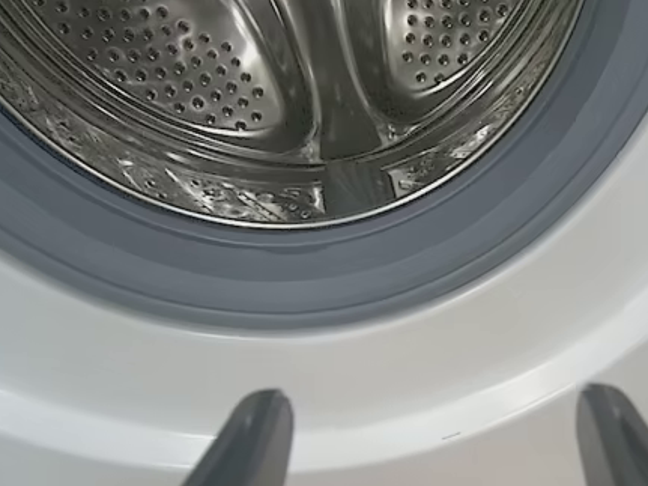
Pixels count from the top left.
Q: Pixel <166, 388> is how far from the camera?
a. 70.9cm b. 21.9cm c. 39.4cm
A: c
Q: Depth estimate for pixel <535, 274>, please.
a. 19.6cm b. 36.3cm
A: b
Q: What's the spatial distance between pixel <166, 388> and pixel <478, 312>?
a. 17.0cm b. 12.0cm
A: a
Q: Range to pixel <617, 47>?
a. 16.9cm b. 31.0cm
A: b
Q: Quick one: depth of pixel <330, 349>?
a. 38.9cm b. 80.7cm
A: a
Q: Is it more than 76cm from the camera to pixel <478, 312>?
a. Yes b. No
A: b
